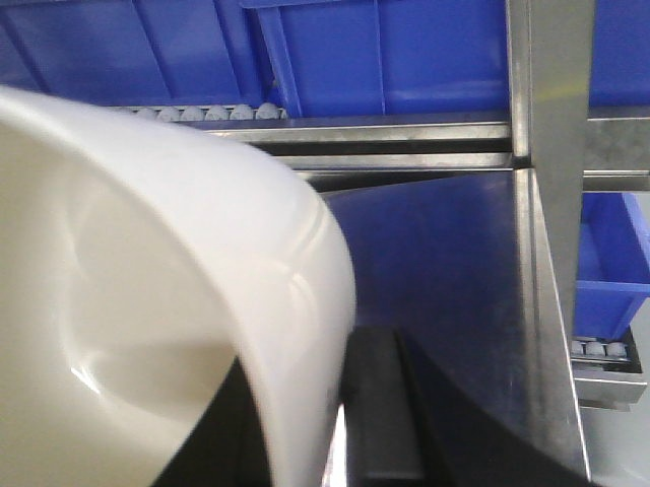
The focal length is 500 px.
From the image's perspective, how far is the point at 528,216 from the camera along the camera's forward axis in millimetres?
446

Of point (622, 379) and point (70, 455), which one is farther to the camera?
point (622, 379)

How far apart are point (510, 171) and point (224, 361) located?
16.17 inches

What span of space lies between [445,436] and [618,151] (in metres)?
0.526

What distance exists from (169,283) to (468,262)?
0.318m

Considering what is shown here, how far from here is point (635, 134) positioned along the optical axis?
490 millimetres

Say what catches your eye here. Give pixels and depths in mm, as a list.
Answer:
- roller shelf [355, 131]: 564 mm

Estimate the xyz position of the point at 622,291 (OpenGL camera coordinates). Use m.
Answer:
(0.479, -0.105, -0.806)

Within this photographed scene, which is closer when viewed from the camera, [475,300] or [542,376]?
[542,376]

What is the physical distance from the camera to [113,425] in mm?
163

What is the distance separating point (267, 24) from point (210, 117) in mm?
178

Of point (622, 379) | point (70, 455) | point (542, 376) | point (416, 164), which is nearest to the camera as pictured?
point (70, 455)

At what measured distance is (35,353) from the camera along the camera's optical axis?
16.0 centimetres

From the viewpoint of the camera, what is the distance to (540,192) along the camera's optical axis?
505 millimetres

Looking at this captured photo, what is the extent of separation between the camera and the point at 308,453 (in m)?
0.086

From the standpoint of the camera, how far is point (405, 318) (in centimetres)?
40.1

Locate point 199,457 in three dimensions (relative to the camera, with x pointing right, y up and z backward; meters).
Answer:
(-0.018, -0.033, -0.073)

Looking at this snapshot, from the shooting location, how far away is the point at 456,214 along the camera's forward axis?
1.564 ft
